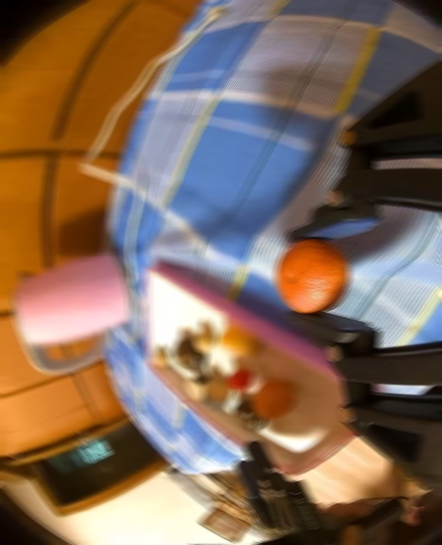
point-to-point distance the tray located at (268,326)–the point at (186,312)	5 inches
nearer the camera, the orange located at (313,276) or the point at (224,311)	The orange located at (313,276)
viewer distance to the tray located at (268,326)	7 inches
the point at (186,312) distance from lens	11 inches
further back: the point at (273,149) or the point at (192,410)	The point at (192,410)
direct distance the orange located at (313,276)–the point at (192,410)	15 inches
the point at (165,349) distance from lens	13 inches
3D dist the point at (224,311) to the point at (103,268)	11 inches
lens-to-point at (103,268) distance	13 inches
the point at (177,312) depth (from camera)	11 inches
